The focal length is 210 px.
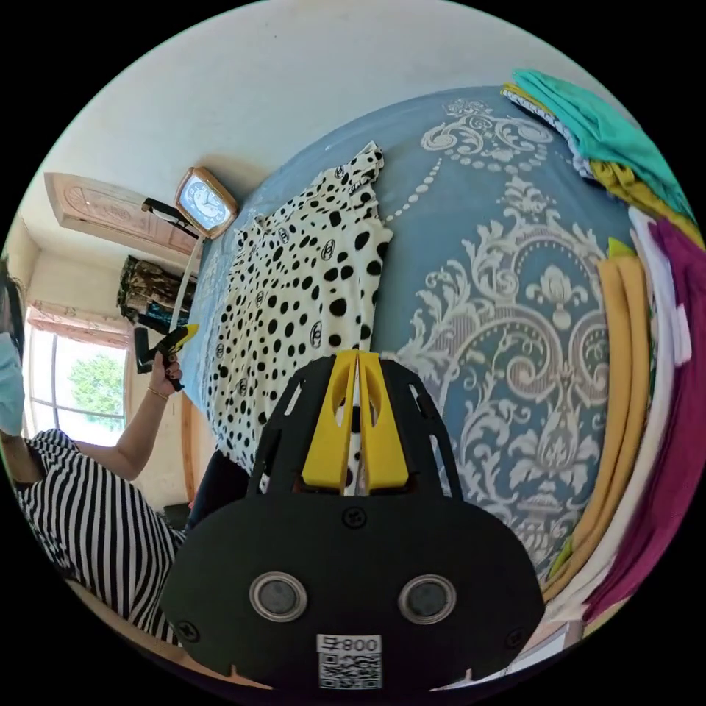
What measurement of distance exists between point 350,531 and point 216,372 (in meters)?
0.603

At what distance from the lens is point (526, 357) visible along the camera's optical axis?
142 millimetres

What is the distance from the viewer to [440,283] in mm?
199

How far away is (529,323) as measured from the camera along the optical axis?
0.468ft

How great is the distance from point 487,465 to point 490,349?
0.340 feet

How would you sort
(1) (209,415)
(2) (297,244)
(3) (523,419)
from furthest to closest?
1. (1) (209,415)
2. (2) (297,244)
3. (3) (523,419)

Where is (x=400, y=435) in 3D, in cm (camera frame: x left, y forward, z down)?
(-1.8, 7.3, 2.9)

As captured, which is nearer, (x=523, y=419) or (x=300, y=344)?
(x=523, y=419)

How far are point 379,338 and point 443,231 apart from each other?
0.152m

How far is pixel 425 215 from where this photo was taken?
0.721 ft

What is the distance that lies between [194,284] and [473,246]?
2.644m

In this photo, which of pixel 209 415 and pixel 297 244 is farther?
pixel 209 415

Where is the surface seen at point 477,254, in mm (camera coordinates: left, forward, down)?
(-131, 176, -109)

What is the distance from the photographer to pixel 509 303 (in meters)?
0.156

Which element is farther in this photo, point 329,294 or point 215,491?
point 215,491

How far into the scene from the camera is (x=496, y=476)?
0.138 metres

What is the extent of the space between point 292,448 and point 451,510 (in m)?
0.055

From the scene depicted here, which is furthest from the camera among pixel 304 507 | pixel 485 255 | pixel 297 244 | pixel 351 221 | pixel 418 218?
pixel 297 244

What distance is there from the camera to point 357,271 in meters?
0.247

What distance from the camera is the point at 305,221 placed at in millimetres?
351

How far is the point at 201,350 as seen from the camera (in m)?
0.672

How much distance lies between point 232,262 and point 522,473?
88.7cm

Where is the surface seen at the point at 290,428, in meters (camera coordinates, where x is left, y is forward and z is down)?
(0.024, 0.074, 0.026)
